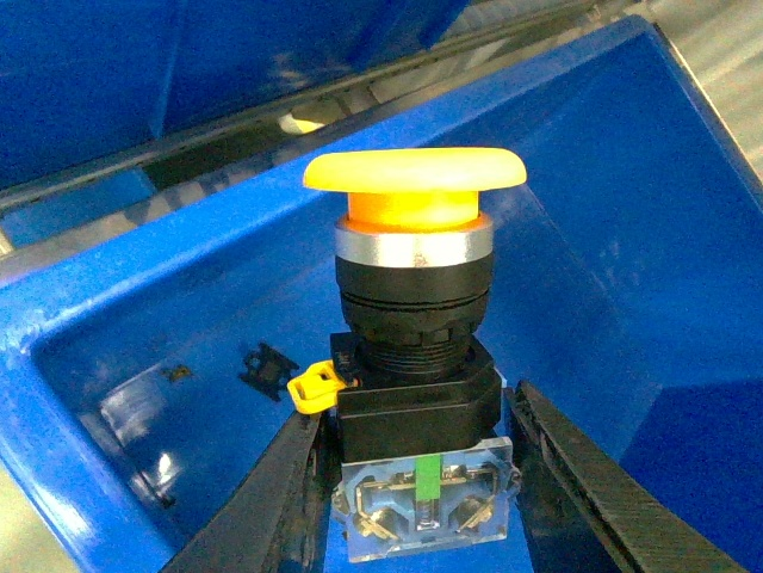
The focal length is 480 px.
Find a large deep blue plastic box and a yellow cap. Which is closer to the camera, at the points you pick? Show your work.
Large deep blue plastic box: at (626, 305), depth ≈ 48.7 cm
Yellow cap: at (403, 190), depth ≈ 7.2 cm
Compare the depths: 7.2 < 48.7
Answer: yellow cap
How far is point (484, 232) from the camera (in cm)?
8.1
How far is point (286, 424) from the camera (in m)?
0.081
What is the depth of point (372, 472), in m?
0.087
